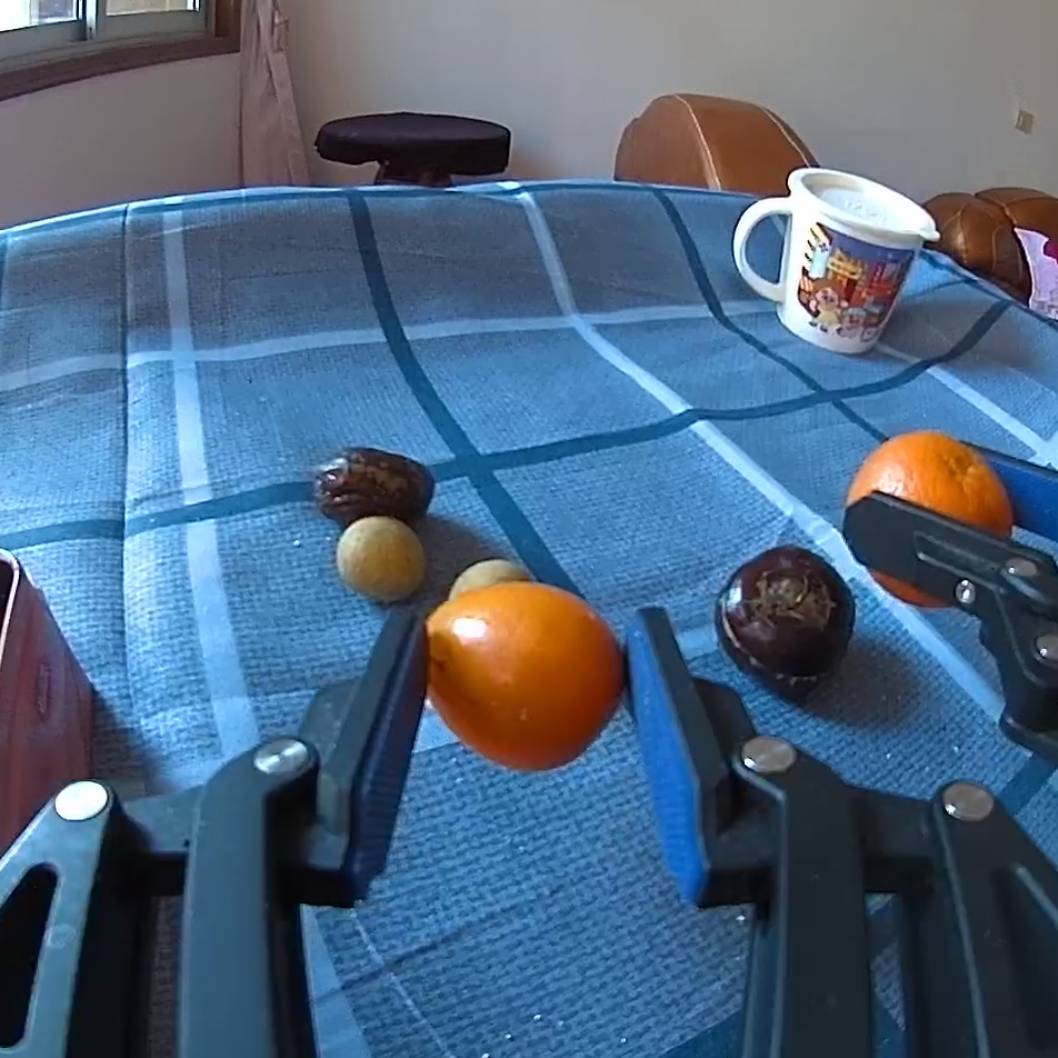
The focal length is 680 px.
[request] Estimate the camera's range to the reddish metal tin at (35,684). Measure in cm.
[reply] Maybe 11.7cm.
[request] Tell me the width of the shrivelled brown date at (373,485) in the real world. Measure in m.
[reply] Something like 0.021m.
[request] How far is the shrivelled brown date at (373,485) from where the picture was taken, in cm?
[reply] About 20.0cm.
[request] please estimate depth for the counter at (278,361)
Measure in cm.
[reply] Close to 29.7cm.
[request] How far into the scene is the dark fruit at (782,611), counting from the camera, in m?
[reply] Close to 0.179m.
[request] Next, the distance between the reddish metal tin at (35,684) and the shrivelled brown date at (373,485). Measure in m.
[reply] The distance is about 0.114m.
